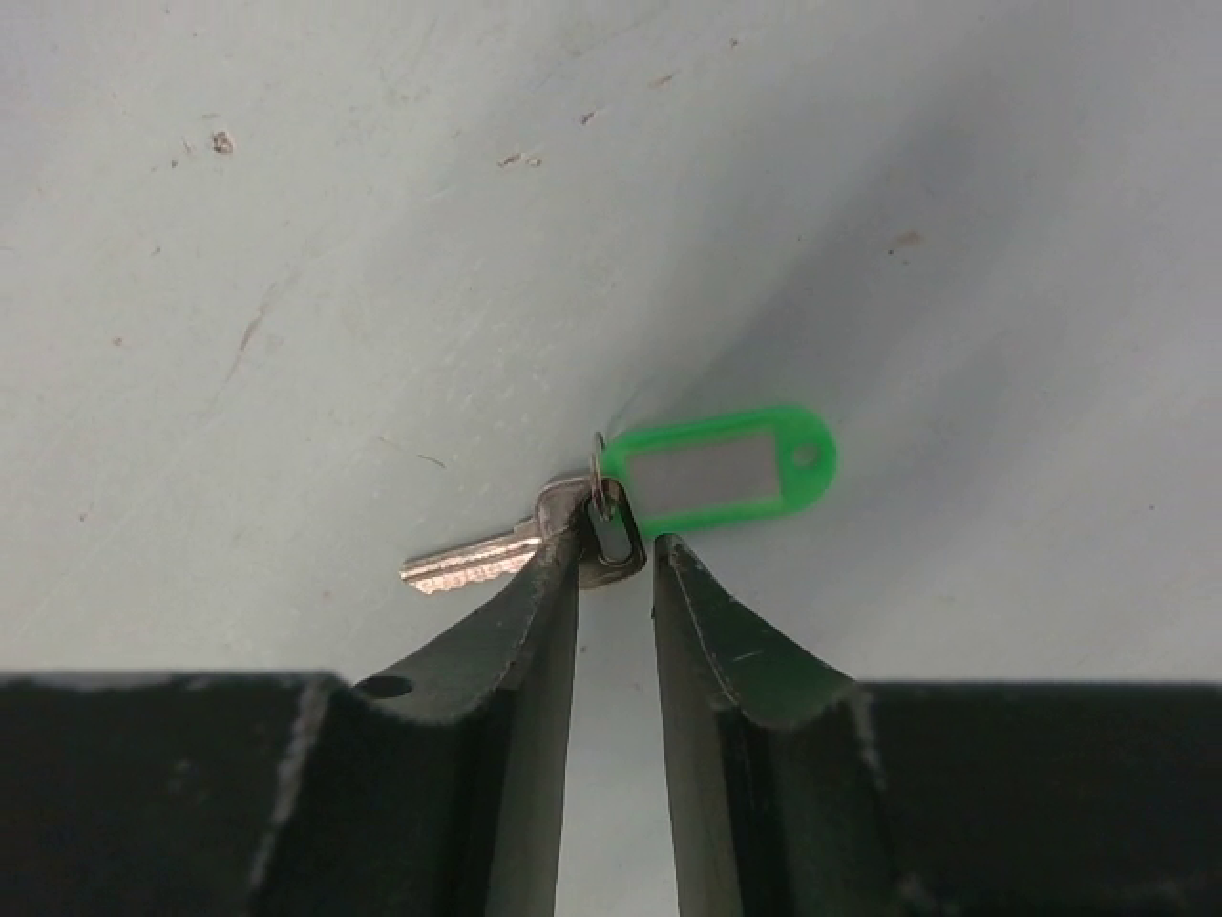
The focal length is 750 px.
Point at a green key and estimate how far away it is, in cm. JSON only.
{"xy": [760, 463], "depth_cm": 15.2}
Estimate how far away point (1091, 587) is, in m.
0.157
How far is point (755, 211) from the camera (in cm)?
14.4
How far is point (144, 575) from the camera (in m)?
0.168
